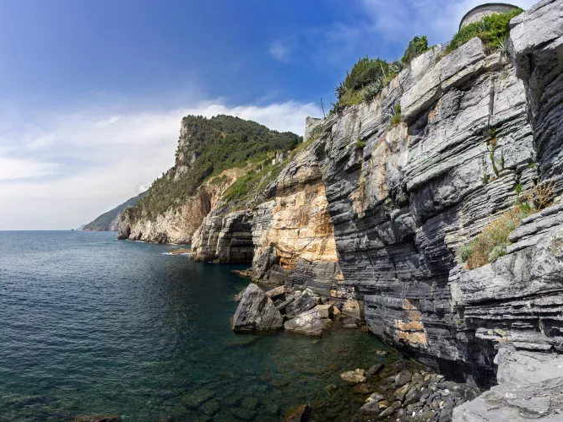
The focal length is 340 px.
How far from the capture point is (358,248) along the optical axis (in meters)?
27.2

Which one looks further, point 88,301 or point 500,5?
point 88,301

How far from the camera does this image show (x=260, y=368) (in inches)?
785

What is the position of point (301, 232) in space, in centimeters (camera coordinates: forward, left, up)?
(4091, -246, -257)

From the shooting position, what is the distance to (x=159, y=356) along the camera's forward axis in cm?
2163

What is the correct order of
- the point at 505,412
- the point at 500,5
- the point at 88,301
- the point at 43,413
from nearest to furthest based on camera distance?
the point at 505,412 < the point at 43,413 < the point at 500,5 < the point at 88,301

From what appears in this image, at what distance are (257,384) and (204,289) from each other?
83.7ft

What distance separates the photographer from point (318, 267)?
118 feet

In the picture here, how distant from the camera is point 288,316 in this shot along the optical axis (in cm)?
2923

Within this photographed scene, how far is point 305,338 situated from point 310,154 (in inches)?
880

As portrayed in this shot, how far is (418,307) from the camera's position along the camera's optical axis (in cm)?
1997

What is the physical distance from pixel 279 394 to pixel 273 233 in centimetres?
2981

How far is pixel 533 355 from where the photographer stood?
865cm

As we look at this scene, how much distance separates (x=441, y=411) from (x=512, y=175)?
9687 mm

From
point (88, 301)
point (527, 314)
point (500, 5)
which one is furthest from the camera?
point (88, 301)

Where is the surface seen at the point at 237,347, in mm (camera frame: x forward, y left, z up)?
(23309, 2932, -9195)

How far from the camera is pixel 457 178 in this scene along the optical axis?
14.9m

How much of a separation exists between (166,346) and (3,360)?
883 cm

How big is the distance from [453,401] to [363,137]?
57.5 ft

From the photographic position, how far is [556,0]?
30.5ft

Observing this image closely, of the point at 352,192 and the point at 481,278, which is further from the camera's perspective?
the point at 352,192

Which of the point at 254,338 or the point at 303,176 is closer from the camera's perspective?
the point at 254,338

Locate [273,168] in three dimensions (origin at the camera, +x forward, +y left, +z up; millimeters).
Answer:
(74233, 1554, 9178)
